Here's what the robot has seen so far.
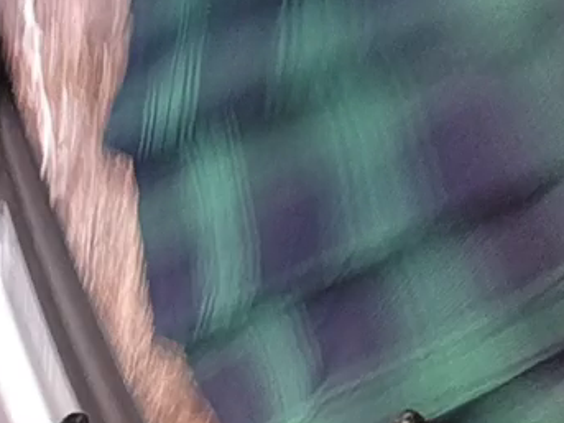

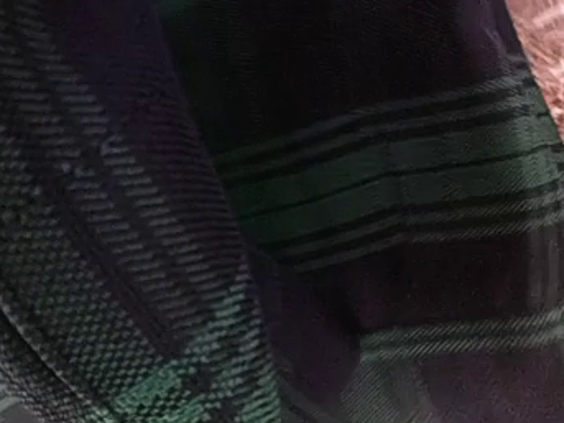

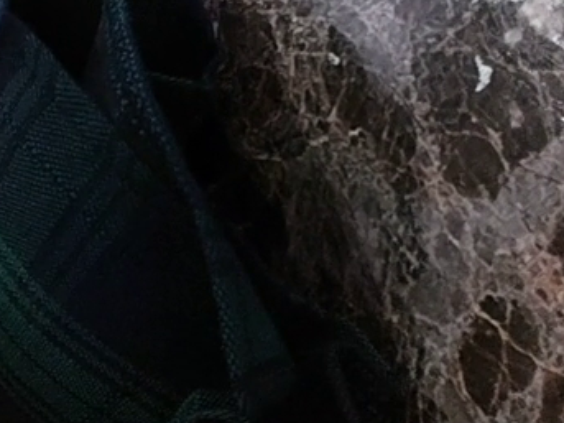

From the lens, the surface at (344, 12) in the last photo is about 114 mm away.
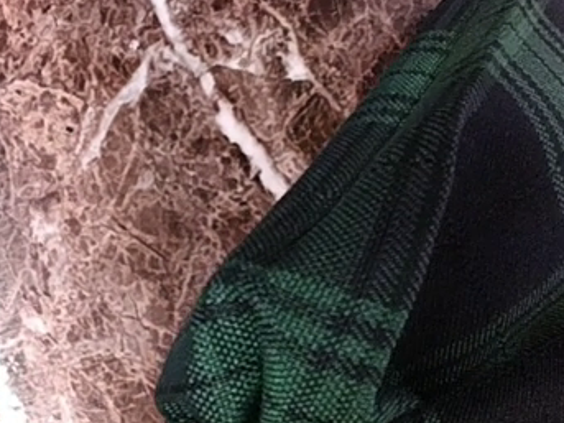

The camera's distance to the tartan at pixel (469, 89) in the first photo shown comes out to 219 mm.
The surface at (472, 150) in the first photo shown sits 216 mm from the camera.
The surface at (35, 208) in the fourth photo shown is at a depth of 139 mm.
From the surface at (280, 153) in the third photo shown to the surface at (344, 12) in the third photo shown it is 35 mm.
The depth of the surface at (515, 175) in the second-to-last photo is 88 mm.
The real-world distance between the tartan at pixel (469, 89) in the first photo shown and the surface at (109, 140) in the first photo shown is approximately 195 mm.
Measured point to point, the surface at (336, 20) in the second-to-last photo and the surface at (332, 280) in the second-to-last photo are 55 mm apart.
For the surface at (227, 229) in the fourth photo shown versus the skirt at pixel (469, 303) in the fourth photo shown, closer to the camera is the skirt at pixel (469, 303) in the fourth photo shown.
